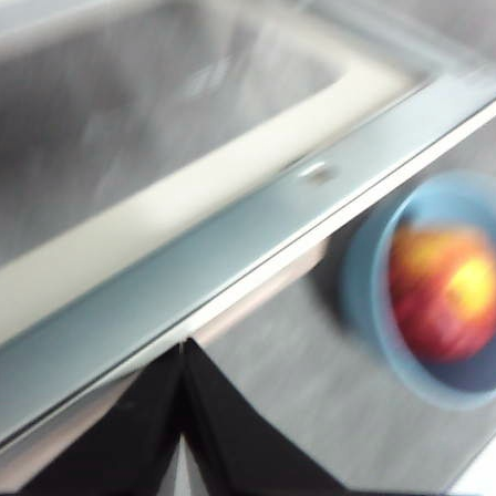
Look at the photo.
<question>Once the photo is flipped top to bottom, which side of the frame holds the blue bowl seen at (453, 197), left or right?</question>
<answer>right</answer>
<question>Scanning this image left to right, as in English, would you reach the blue bowl seen at (453, 197) before or after the centre?</question>
<answer>after</answer>
